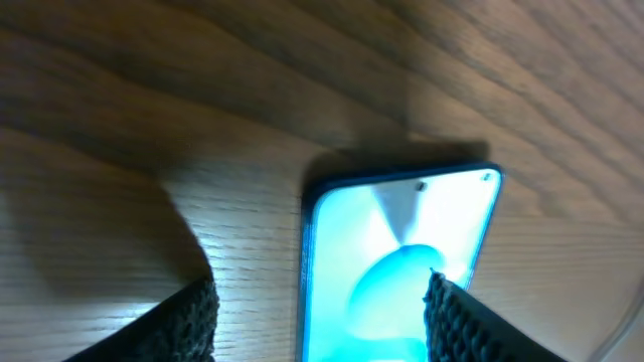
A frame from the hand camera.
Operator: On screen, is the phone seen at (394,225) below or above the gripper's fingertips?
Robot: In the image, the phone seen at (394,225) is above the gripper's fingertips.
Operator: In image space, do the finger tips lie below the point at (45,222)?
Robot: Yes.
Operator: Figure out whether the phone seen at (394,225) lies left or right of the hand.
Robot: For the phone seen at (394,225), it's right.
